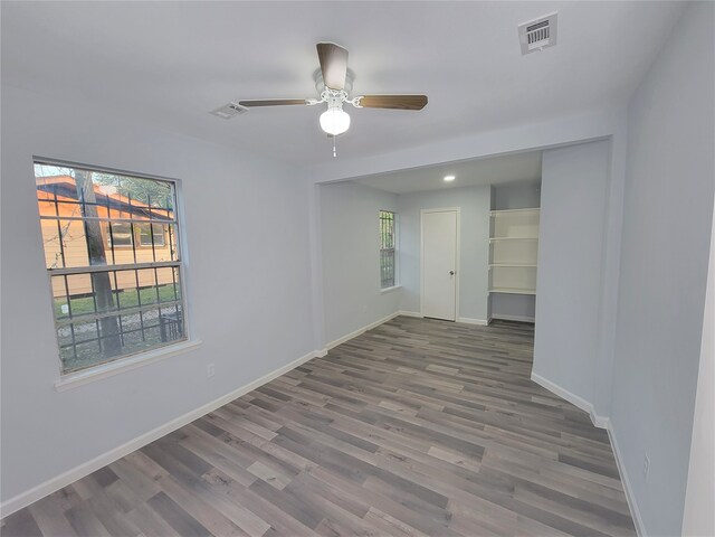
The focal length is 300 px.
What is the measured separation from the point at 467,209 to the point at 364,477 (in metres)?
4.73

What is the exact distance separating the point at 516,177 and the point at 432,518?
15.3ft

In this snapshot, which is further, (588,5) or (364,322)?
(364,322)

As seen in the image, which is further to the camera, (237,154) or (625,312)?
(237,154)

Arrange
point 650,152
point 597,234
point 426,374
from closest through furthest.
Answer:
point 650,152 < point 597,234 < point 426,374

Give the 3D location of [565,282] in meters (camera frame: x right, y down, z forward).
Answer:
(2.02, 0.14, 2.88)

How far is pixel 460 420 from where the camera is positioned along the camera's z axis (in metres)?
2.62

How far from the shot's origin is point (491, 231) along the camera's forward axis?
5.41 meters

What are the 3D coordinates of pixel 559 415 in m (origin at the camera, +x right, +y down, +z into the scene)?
(1.80, 1.31, 2.64)

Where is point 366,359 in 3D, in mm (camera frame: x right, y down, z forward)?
(129, 1236, 4027)

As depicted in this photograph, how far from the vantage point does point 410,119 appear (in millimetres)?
2377

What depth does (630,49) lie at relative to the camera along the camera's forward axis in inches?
60.1

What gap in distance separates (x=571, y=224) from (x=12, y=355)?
4323mm

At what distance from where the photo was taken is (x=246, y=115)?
89.2 inches

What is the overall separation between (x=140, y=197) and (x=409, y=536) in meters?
3.04

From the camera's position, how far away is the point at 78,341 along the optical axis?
7.02 feet

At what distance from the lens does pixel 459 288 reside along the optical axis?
5.72m

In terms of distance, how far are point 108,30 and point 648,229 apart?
292cm

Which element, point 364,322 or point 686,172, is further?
point 364,322

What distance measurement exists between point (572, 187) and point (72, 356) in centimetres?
432

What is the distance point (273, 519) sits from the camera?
1.73 metres

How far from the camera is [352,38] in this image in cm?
142

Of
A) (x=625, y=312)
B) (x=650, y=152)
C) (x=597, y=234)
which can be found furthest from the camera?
(x=597, y=234)
